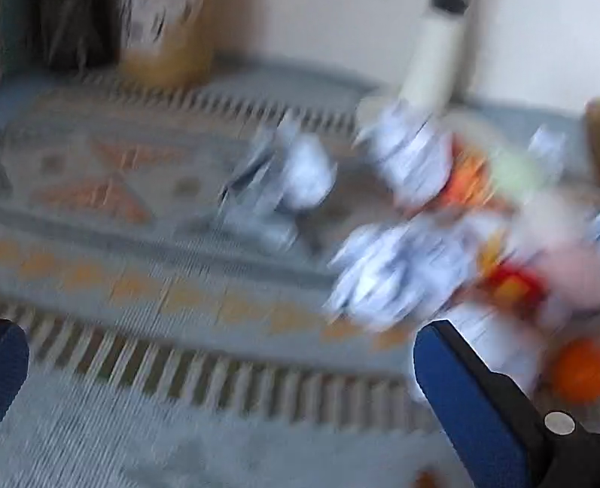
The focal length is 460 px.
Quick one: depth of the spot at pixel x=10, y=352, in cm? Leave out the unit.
8.5

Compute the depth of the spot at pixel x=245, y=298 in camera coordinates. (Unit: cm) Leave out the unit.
23.0

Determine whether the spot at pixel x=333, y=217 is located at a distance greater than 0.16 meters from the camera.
Yes.

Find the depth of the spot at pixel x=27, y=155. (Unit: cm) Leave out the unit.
28.3

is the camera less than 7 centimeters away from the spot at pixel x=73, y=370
No.

